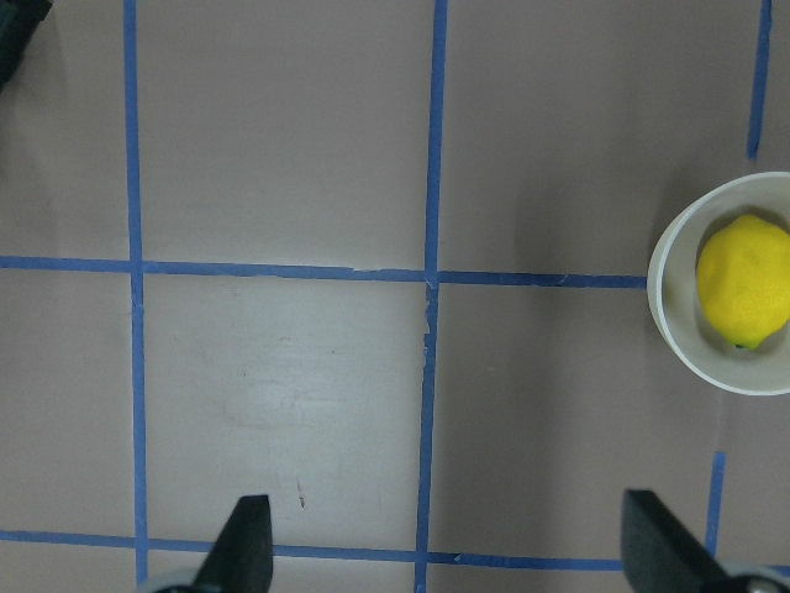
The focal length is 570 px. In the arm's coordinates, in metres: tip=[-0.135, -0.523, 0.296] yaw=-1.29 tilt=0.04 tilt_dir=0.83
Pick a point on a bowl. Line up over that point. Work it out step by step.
Bowl: at (758, 371)
Spot straight below the gripper: (425, 341)
Offset right in the picture ~ 0.242 m
Offset up in the picture ~ -0.020 m
Picture right, in the arm's axes = (cos(yaw), sin(yaw)) = (cos(-1.29), sin(-1.29)) = (0.277, -0.961)
Picture up, in the arm's axes = (-sin(yaw), cos(yaw)) = (0.961, 0.277)
Move = offset right * picture right + offset up * picture up = 0.242 * (0.277, -0.961) + (-0.020) * (0.961, 0.277) = (0.048, -0.238) m
Target = tip + move = (-0.135, -0.523) + (0.048, -0.238) = (-0.087, -0.761) m
Length of the move = sqrt(0.048**2 + (-0.238)**2) = 0.243 m
Already lined up (within 0.02 m)? 0.243 >= 0.02, so no
